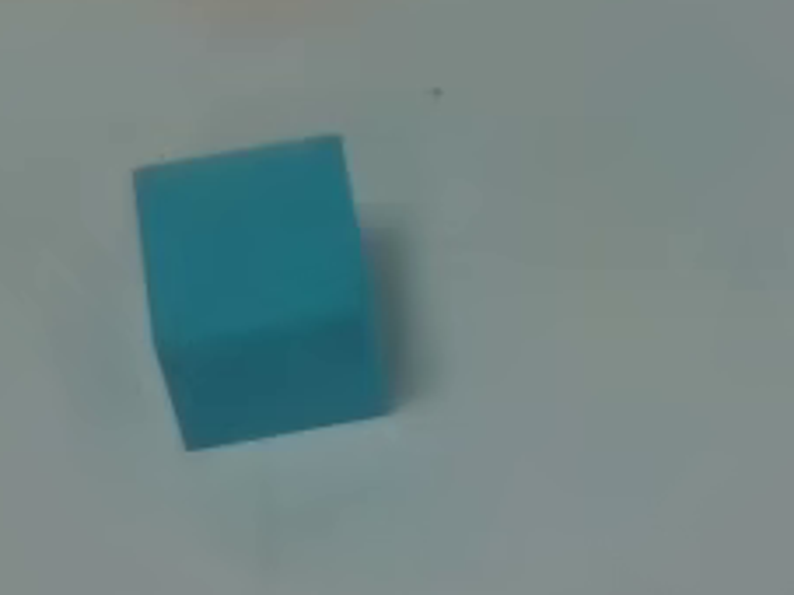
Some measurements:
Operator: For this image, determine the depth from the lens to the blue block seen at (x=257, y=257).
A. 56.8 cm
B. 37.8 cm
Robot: B
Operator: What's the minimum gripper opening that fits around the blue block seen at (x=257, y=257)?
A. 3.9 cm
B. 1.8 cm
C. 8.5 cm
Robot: A
